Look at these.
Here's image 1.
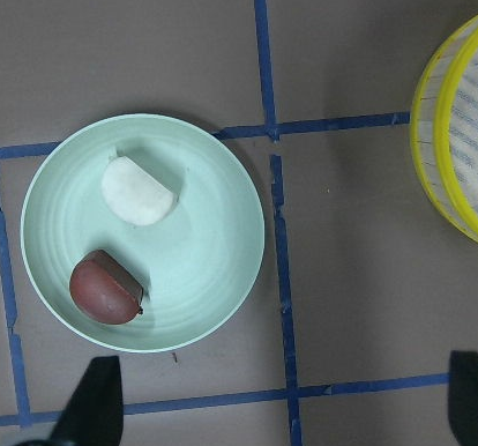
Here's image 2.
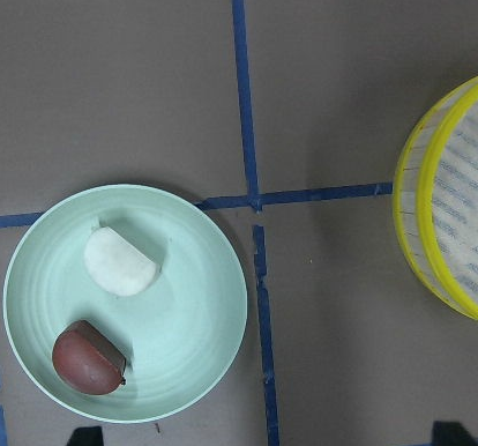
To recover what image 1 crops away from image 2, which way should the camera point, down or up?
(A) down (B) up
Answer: B
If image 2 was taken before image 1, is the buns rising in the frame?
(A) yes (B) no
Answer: A
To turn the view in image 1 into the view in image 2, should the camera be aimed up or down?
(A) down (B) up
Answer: B
